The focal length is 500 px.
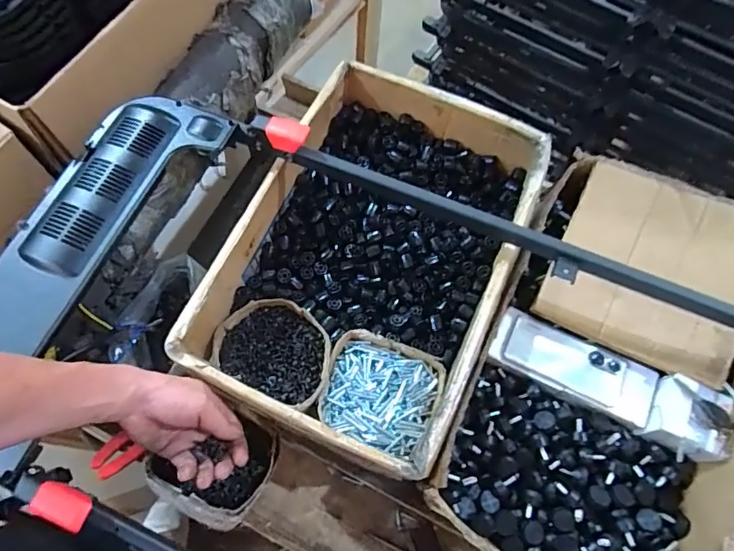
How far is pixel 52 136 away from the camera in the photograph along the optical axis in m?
0.653

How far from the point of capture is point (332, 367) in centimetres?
70.5

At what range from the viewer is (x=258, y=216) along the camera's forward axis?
2.279 ft

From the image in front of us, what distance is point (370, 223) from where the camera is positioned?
2.558ft

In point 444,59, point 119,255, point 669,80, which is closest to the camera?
point 119,255

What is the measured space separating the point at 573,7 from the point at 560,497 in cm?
109.1

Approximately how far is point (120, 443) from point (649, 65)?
1.339 meters

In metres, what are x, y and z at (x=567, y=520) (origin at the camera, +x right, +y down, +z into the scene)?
(0.259, 0.318, 0.659)

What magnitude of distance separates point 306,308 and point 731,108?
1094 mm

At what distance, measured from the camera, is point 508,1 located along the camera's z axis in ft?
4.228

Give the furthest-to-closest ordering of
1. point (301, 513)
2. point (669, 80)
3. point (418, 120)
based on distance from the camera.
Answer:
point (669, 80), point (418, 120), point (301, 513)

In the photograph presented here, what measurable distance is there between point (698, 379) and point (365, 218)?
0.506 metres

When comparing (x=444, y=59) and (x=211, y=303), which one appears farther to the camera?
(x=444, y=59)

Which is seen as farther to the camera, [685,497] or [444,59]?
[444,59]

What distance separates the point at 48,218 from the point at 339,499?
1.803 ft

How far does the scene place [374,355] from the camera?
2.361 ft

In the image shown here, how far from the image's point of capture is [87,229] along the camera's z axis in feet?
1.914

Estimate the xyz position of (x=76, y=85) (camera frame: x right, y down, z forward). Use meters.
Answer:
(-0.398, -0.259, 0.668)

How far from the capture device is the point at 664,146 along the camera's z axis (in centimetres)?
148.0

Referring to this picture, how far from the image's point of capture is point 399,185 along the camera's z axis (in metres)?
0.649

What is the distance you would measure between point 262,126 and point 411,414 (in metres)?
0.429

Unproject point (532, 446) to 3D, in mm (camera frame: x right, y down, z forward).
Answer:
(220, 230, 680)

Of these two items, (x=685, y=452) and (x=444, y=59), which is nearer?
(x=685, y=452)
